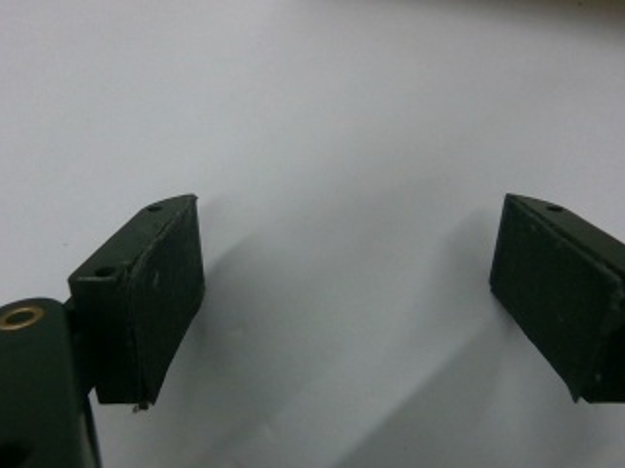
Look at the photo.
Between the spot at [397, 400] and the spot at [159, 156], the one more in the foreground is the spot at [397, 400].
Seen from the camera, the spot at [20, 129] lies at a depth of 13 centimetres.
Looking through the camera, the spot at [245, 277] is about 11 centimetres away.
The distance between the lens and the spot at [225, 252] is 11 centimetres.
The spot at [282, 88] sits 13 centimetres from the camera.
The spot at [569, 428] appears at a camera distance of 9 centimetres.
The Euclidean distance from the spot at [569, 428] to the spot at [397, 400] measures 4 centimetres.
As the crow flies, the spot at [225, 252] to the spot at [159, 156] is 4 centimetres.
